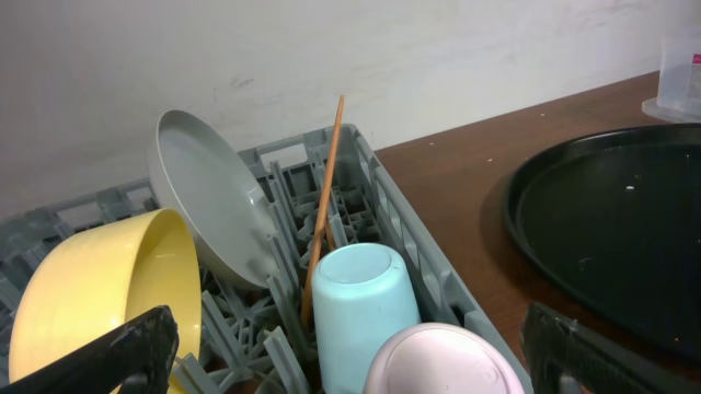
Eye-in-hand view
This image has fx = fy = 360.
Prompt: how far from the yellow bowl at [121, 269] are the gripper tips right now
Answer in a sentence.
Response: The separation between the fingertips and the yellow bowl at [121, 269] measures 13cm.

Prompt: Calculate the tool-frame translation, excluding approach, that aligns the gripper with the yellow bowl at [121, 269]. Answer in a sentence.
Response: To center the yellow bowl at [121, 269] on the tool axis, the gripper moves 11cm to the left and 3cm down.

